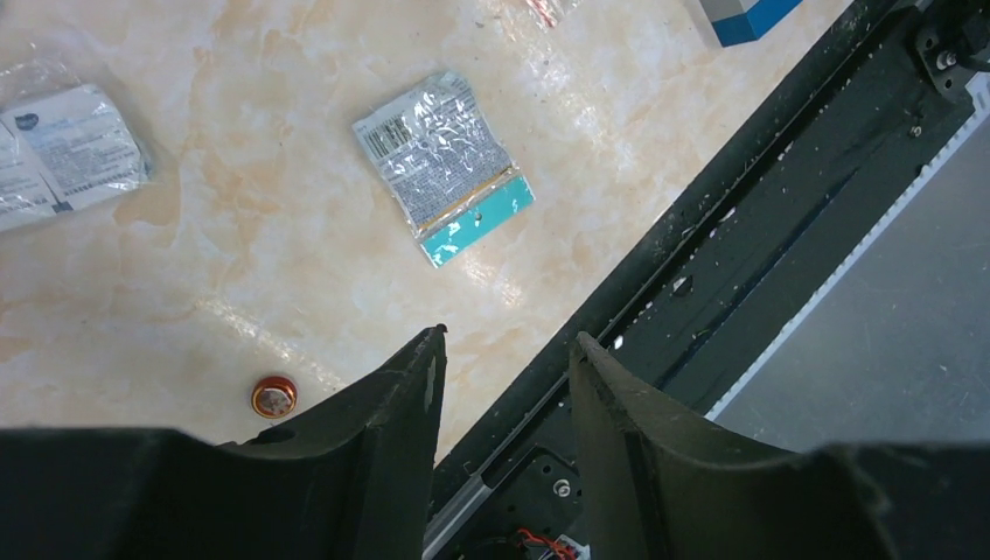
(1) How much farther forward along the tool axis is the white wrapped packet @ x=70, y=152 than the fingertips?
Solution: about 0.12 meters
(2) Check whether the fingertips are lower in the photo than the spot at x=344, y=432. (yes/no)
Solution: no
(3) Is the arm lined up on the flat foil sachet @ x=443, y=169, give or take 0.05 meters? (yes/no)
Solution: no
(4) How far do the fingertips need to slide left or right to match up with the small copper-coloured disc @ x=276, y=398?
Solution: left by 0.14 meters
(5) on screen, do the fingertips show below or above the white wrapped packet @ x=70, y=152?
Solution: below
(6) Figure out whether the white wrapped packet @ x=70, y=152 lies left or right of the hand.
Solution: left
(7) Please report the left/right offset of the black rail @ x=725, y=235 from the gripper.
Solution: right by 0.17 meters
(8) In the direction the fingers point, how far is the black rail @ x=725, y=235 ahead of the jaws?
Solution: about 0.19 meters
